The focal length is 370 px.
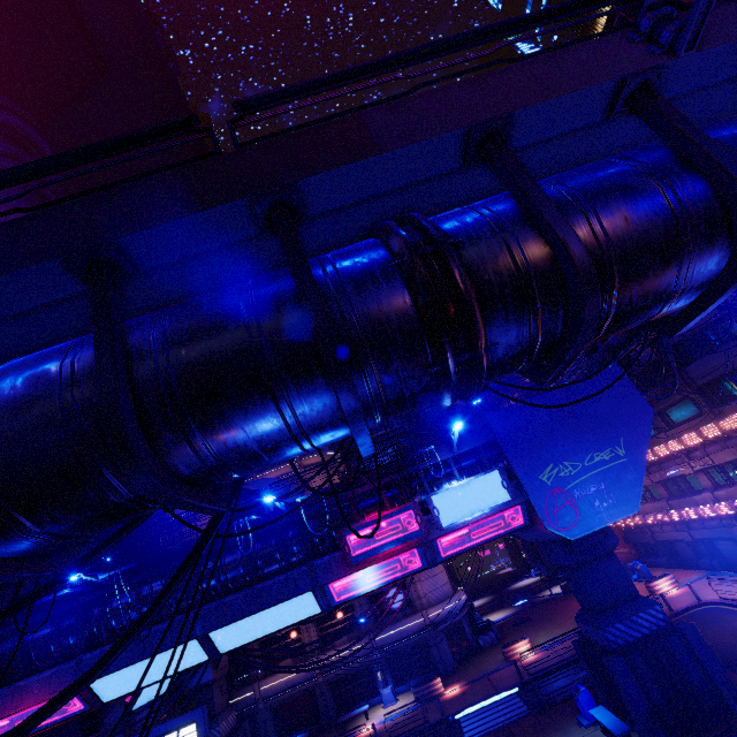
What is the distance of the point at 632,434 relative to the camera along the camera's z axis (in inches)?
664

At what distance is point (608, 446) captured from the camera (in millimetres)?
16734

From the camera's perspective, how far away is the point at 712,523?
1077 inches

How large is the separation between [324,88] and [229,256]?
7.49 ft

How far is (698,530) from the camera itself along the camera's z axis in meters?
28.5

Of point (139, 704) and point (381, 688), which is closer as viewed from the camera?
point (139, 704)

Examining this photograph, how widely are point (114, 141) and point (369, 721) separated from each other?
36.7 meters

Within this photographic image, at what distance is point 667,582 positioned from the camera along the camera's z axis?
93.4ft

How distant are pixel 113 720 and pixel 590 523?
24.4m

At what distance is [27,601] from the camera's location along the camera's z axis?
362 centimetres

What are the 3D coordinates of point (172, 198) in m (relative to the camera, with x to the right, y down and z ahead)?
(-1.64, -1.42, 3.08)

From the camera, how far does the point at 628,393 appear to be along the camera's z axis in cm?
1775

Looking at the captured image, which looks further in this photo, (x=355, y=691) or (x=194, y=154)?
(x=194, y=154)

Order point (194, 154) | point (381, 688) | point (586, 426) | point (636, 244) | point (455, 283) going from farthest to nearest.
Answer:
point (194, 154) > point (381, 688) > point (586, 426) > point (636, 244) > point (455, 283)

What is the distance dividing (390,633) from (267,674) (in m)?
11.0

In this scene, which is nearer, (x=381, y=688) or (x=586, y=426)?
(x=586, y=426)

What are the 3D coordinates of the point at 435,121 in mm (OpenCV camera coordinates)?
(589, -2161, 3225)

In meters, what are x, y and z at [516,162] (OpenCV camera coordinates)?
(1.24, -1.72, 3.09)

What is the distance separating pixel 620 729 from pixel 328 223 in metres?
21.4

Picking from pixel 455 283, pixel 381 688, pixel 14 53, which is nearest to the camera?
pixel 455 283

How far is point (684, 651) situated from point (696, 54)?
21281mm

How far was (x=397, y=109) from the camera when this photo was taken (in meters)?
3.35

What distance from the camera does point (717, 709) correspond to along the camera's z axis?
14.3 metres
